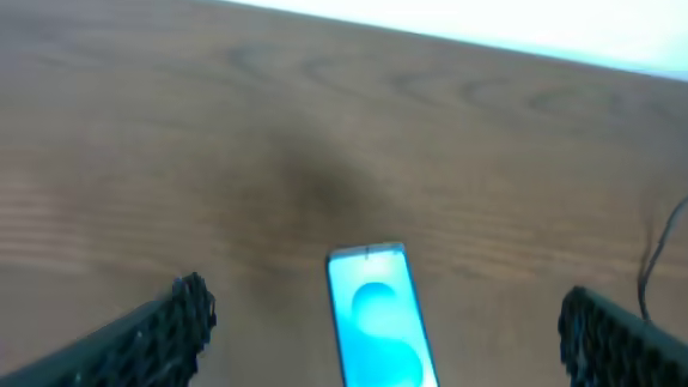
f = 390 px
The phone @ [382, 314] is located 248 mm from the end effector's fingertips.
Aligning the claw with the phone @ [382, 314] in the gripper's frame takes 3 mm to the left and 180 mm down.
